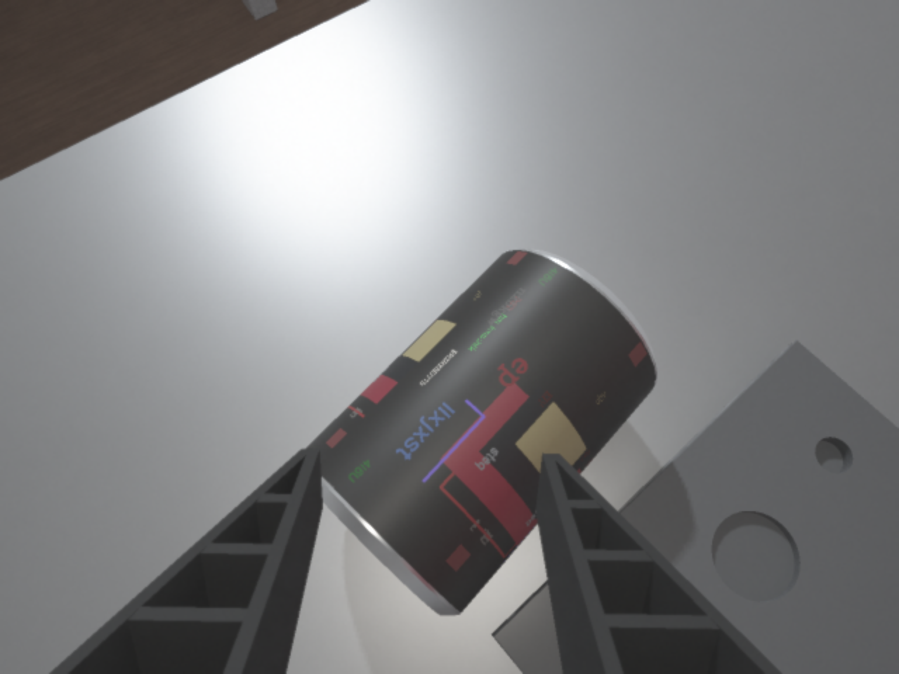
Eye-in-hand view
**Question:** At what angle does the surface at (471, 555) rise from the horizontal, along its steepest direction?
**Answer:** approx. 50 degrees

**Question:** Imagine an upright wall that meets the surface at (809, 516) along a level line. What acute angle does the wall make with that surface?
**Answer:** approx. 90 degrees

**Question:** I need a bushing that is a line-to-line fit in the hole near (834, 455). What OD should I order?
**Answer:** approx. 1.4 centimetres

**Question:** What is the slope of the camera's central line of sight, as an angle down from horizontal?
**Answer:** approx. 69 degrees

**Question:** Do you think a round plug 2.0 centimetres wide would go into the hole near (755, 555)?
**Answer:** yep

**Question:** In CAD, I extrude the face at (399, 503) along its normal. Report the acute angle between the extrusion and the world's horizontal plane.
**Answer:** approx. 85 degrees

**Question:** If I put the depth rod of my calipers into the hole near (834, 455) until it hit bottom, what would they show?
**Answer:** approx. 0.7 centimetres

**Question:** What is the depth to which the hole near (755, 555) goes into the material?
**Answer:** approx. 0.4 centimetres

